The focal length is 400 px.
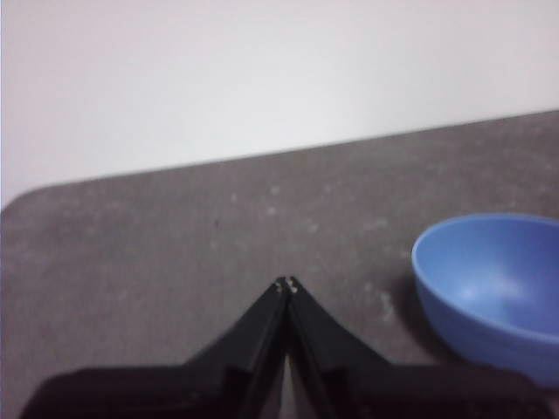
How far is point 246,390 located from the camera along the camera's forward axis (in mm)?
71

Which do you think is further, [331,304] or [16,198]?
[16,198]

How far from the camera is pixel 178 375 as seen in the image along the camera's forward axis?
56mm

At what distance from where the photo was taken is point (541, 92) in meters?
0.886

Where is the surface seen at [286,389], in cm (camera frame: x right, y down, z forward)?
(0.1, 13.0, 28.8)

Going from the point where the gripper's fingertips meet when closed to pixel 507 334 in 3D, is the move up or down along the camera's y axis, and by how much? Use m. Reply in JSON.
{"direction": "down", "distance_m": 0.043}

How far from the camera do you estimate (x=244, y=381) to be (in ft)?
0.227

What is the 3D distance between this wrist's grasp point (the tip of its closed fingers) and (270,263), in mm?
312

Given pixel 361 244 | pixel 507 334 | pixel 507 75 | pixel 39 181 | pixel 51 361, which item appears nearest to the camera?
pixel 507 334

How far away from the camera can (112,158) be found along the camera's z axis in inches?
30.10

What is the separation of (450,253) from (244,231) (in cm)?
26.3

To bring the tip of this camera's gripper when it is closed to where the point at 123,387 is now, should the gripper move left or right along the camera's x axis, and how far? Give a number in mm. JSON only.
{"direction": "left", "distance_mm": 22}

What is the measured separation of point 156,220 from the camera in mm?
572

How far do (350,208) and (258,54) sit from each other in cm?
37.5

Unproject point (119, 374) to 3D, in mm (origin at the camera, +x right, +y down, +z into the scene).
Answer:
(-24, 23, 56)

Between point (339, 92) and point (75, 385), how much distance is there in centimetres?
80.0

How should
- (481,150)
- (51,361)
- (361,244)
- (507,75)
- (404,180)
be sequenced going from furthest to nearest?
1. (507,75)
2. (481,150)
3. (404,180)
4. (361,244)
5. (51,361)

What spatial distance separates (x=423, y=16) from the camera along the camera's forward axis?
0.765m

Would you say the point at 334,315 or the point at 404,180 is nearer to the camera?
the point at 334,315

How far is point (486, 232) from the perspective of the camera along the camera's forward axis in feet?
1.119

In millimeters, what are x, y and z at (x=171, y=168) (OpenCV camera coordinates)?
(-229, -84, 792)

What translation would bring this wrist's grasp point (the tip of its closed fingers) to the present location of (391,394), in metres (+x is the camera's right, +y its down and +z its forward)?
(0.014, -0.002, -0.080)

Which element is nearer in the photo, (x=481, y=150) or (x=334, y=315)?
(x=334, y=315)

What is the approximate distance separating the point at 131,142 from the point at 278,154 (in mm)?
284

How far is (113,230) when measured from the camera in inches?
21.96

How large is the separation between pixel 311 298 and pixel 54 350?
1.090ft

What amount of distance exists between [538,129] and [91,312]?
82.9cm
